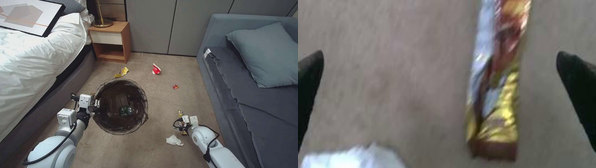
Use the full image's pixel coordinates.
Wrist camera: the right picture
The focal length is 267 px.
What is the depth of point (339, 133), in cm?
20.4
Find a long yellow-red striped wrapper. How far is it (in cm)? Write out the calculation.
Location: (503, 23)
Edge pixels: (482, 3), (530, 10)
Size in pixels = √((530 − 482)² + (10 − 3)²) = 49 px
Physical size ≈ 3.7 cm
Distance = focal length × physical size / size in pixels = 267 × 3.7 / 49 = 20.2 cm
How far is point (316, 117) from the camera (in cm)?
20.6
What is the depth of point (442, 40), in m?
0.213
